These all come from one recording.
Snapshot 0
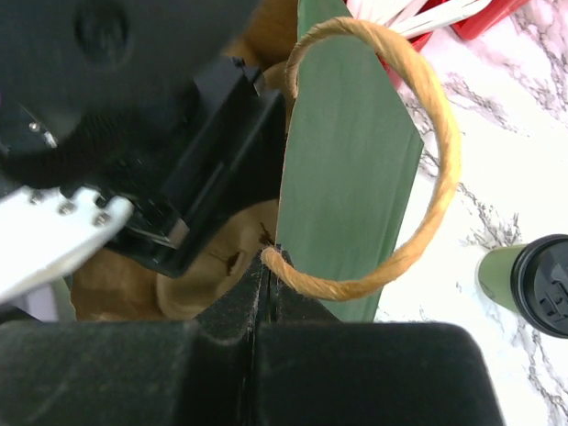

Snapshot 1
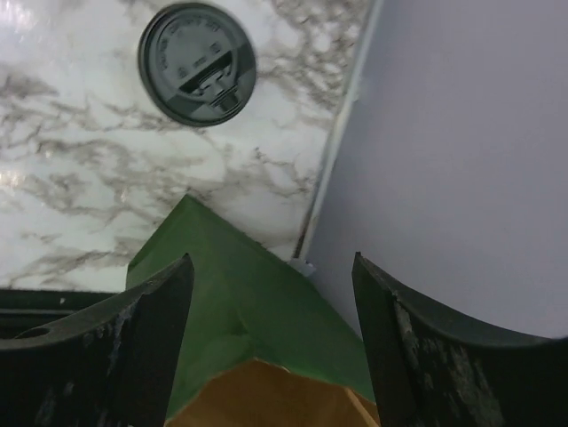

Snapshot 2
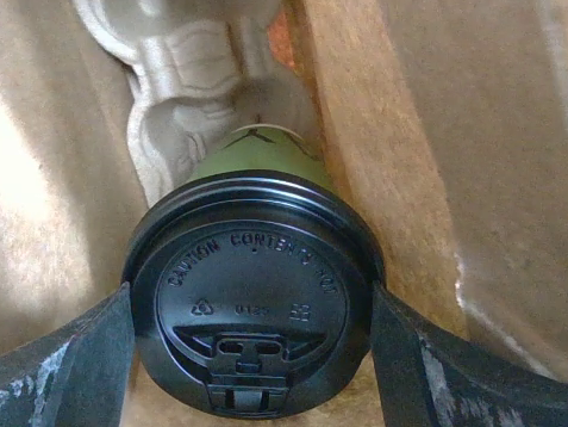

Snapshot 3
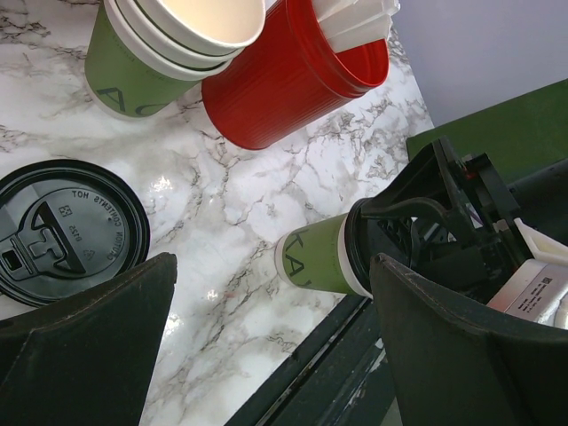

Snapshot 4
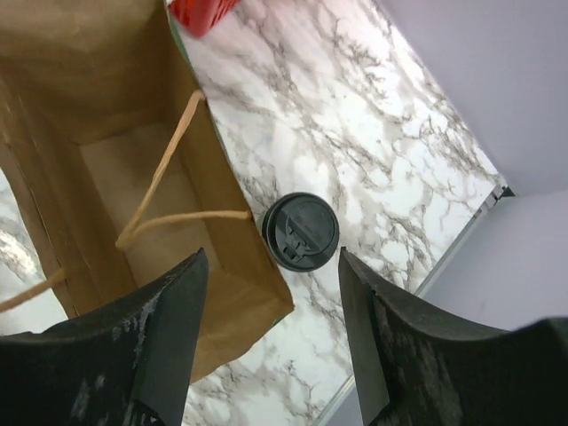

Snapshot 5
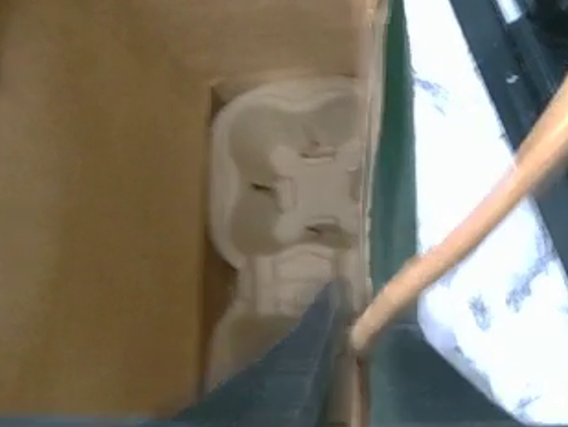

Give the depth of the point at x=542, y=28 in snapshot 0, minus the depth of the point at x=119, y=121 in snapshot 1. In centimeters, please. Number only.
8.2
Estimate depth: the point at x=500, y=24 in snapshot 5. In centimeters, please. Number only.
53.0
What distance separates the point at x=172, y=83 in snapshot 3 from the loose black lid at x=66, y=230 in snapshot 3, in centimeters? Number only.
11.7
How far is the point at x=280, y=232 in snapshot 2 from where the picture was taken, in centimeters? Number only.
12.8
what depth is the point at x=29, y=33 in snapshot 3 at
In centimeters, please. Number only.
26.0
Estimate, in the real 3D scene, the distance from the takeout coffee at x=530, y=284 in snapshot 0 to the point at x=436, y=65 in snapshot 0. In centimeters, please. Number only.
27.9
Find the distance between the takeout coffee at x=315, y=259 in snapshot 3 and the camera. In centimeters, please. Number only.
31.9
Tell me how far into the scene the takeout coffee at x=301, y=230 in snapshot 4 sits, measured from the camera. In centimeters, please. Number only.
38.3
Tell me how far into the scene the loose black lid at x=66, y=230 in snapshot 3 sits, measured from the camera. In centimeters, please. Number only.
21.7
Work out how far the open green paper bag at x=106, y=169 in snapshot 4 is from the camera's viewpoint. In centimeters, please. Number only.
42.1
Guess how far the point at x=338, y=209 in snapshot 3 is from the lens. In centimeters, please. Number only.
46.9
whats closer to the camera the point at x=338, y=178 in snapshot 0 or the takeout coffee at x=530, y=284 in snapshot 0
point at x=338, y=178 in snapshot 0
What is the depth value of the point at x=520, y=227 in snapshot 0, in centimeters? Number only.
41.6
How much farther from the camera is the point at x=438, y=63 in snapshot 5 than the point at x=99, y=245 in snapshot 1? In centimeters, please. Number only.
15.5
